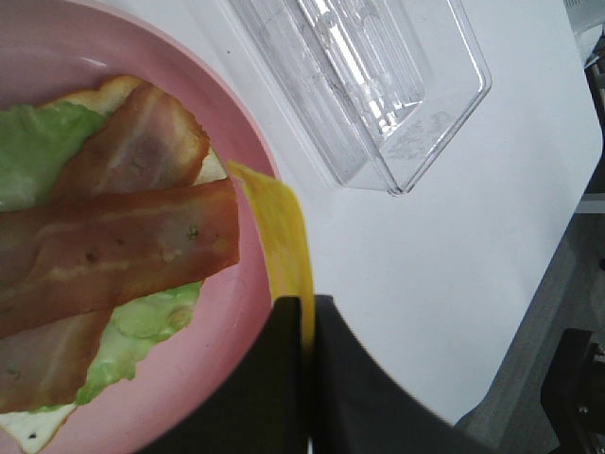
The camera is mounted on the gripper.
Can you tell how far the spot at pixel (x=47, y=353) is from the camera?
0.173m

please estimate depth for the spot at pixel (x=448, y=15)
0.326m

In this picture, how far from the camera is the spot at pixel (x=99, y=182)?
0.185m

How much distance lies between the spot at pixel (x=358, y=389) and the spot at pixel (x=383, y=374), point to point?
0.007m

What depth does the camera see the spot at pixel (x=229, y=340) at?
0.245m

